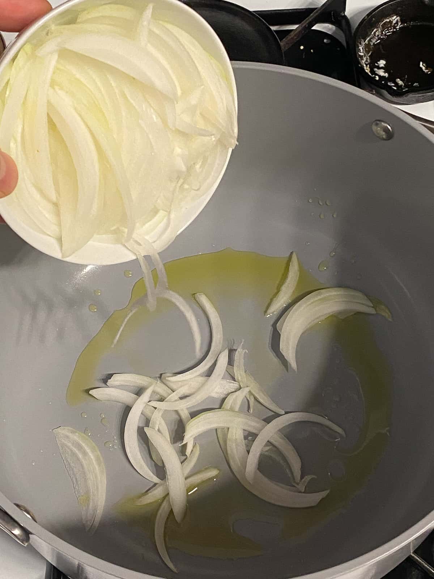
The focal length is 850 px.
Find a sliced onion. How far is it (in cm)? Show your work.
Position in the image: (117, 58)
Endpoints: (54, 37), (176, 88)
Size in the image = √((176 − 54)² + (88 − 37)²) = 132 px
Physical size ≈ 7.5 cm
Distance = focal length × physical size ÷ size in the image = 850 × 7.5 ÷ 132 = 48.3 cm
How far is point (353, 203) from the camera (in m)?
0.653
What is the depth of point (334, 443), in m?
0.585
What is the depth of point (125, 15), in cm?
49.9
